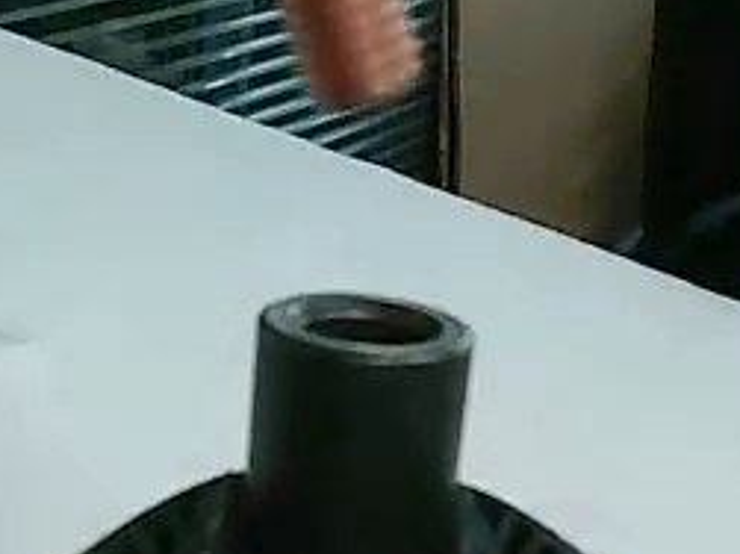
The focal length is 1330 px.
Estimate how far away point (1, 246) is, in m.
0.460
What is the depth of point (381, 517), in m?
0.119
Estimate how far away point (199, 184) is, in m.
0.520
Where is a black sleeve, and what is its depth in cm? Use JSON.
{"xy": [358, 496], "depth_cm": 11.8}
